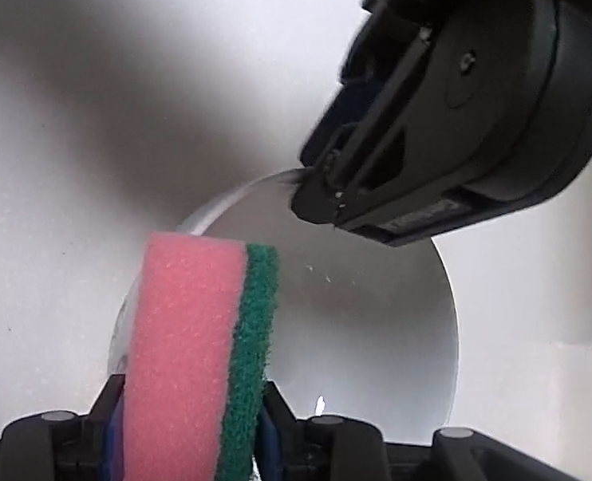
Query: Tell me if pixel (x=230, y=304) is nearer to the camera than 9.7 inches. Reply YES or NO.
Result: YES
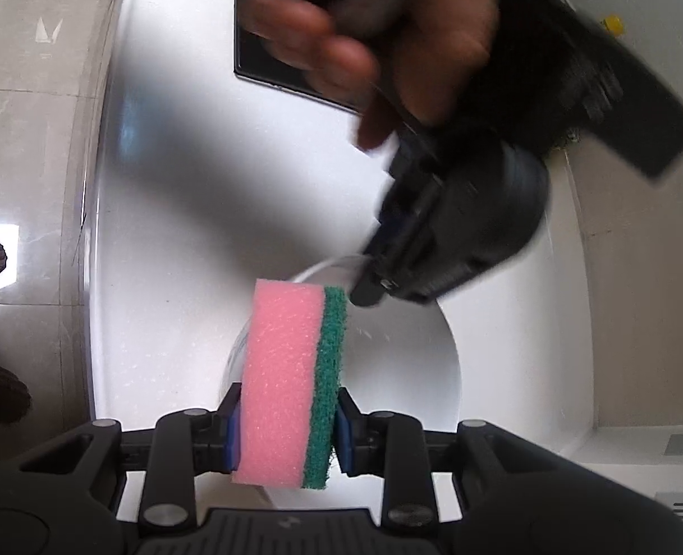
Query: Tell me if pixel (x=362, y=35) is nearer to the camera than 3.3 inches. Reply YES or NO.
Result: NO
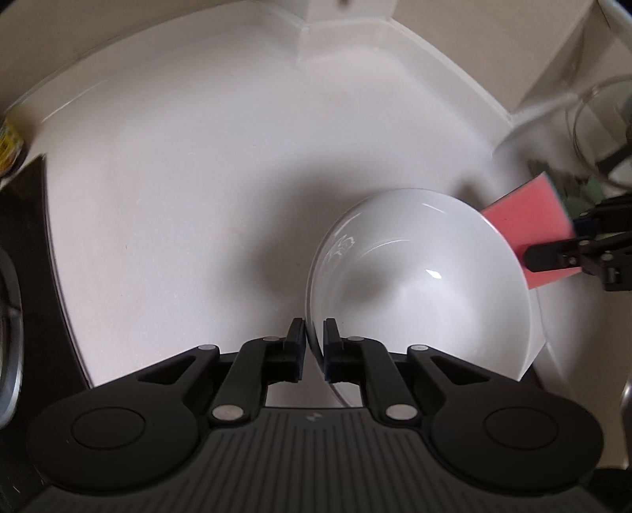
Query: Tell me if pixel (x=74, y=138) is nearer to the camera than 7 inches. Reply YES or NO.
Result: NO
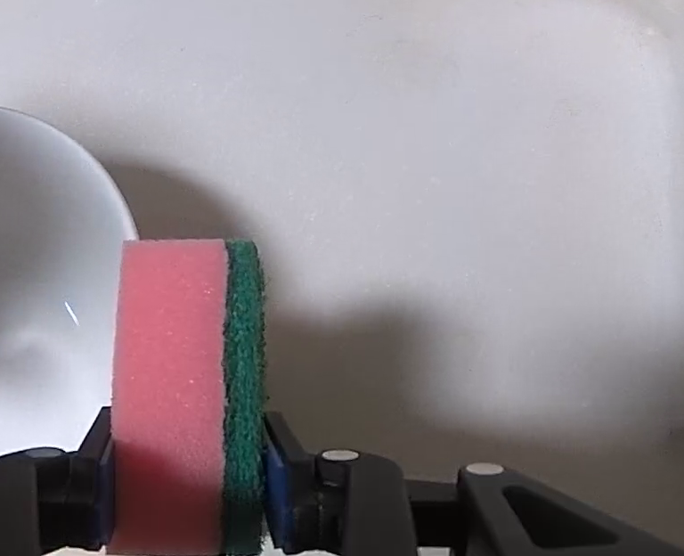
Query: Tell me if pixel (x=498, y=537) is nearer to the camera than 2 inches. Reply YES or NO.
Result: NO
